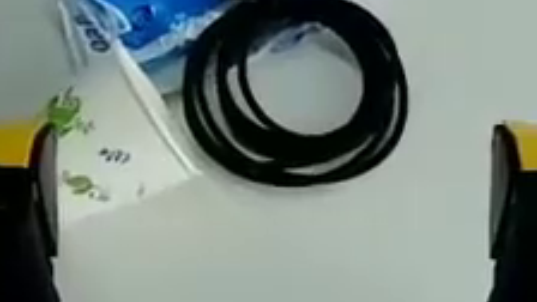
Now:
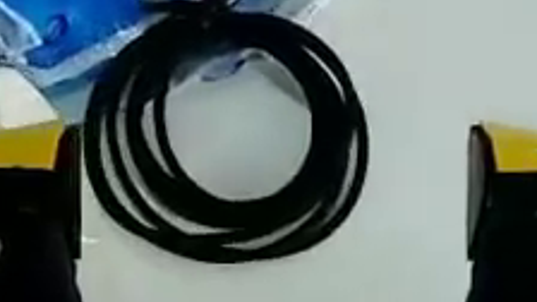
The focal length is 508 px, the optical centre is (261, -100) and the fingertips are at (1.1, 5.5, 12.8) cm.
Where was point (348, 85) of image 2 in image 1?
[391, 47]
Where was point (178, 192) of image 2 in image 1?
[260, 132]
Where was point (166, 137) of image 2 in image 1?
[249, 90]
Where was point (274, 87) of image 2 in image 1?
[329, 53]
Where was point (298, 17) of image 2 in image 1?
out of view
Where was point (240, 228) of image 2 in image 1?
[311, 158]
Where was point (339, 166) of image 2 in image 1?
[386, 109]
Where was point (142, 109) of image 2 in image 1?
[227, 72]
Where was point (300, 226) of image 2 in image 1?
[357, 155]
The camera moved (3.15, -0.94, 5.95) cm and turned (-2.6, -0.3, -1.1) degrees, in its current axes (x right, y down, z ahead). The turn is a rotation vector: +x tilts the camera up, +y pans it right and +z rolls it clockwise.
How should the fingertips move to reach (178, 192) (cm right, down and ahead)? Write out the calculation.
Same point in image 1: (260, 132)
Lens distortion: too large to triangulate
Depth by eye ≈ 16.6 cm
Right of the camera ≈ -3.1 cm
Down from the camera ≈ 11.0 cm
From the fingertips = (right, down, depth) - fingertips = (-3.1, 11.0, 16.6) - (1.1, 5.5, 12.8) = (-4.2, 5.5, 3.8) cm
Between the fingers? no
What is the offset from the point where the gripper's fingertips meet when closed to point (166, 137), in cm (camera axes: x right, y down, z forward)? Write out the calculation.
Same point in image 1: (249, 90)
Lens distortion: too large to triangulate
Depth by eye ≈ 18.1 cm
Right of the camera ≈ -3.7 cm
Down from the camera ≈ 9.3 cm
From the fingertips = (right, down, depth) - fingertips = (-3.7, 9.3, 18.1) - (1.1, 5.5, 12.8) = (-4.8, 3.8, 5.3) cm
Between the fingers? no
